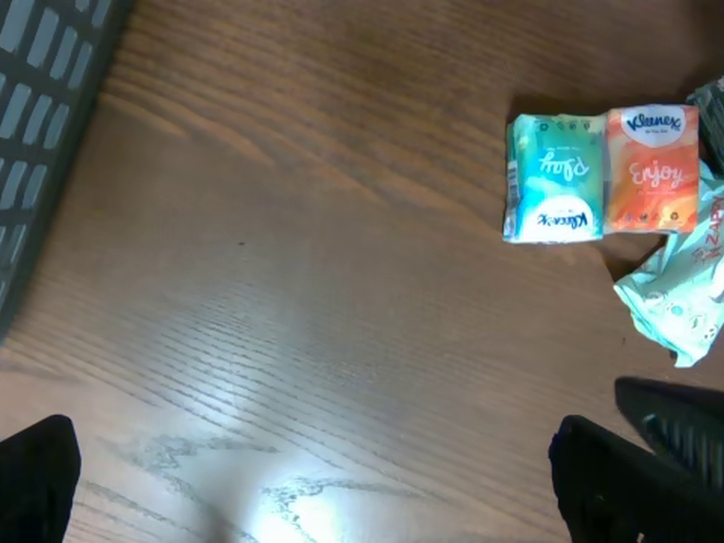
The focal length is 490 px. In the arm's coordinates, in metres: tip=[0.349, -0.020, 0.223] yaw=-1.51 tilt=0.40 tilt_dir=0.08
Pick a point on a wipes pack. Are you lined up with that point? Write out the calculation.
Wipes pack: at (708, 272)
Where the gripper would land: (312, 302)
Error right in the image ≈ 0.229 m
Error up in the image ≈ 0.025 m
Image right, in the arm's axes = (cos(yaw), sin(yaw)) = (cos(-1.51), sin(-1.51)) = (0.061, -0.998)
Image up, in the arm's axes = (-sin(yaw), cos(yaw)) = (0.998, 0.061)
Move = error right × image right + error up × image up = 0.229 × (0.061, -0.998) + 0.025 × (0.998, 0.061) = (0.039, -0.227) m
New position = tip + move = (0.349, -0.020) + (0.039, -0.227) = (0.388, -0.247) m
Length of the move = √(0.039² + (-0.227)²) = 0.230 m
Lined up (within 0.02 m)? 0.230 ≥ 0.02, so no
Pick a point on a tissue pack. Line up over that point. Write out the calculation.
Tissue pack: at (601, 172)
Where the gripper would land: (312, 302)
Error right in the image ≈ 0.167 m
Error up in the image ≈ 0.082 m
Image right, in the arm's axes = (cos(yaw), sin(yaw)) = (cos(-1.51), sin(-1.51)) = (0.061, -0.998)
Image up, in the arm's axes = (-sin(yaw), cos(yaw)) = (0.998, 0.061)
Move = error right × image right + error up × image up = 0.167 × (0.061, -0.998) + 0.082 × (0.998, 0.061) = (0.092, -0.162) m
New position = tip + move = (0.349, -0.020) + (0.092, -0.162) = (0.441, -0.182) m
Length of the move = √(0.092² + (-0.162)²) = 0.186 m
Lined up before the move (within 0.02 m)? 0.186 ≥ 0.02, so no
